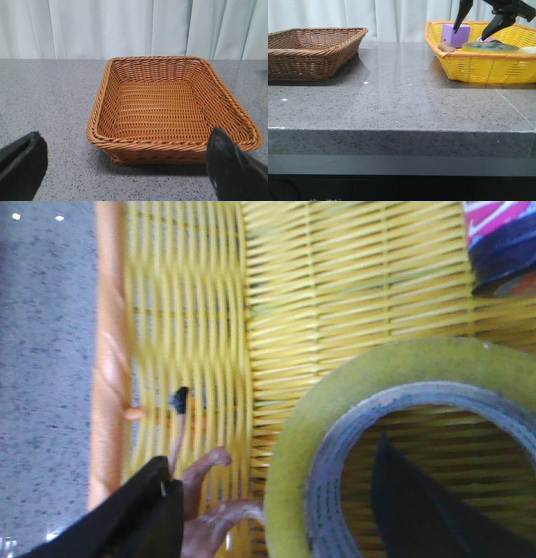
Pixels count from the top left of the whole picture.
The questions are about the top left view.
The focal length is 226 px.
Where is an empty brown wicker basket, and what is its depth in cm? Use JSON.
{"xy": [170, 143], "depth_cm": 29.2}
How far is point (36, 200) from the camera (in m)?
0.29
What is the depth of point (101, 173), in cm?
33.4
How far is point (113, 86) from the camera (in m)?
0.50
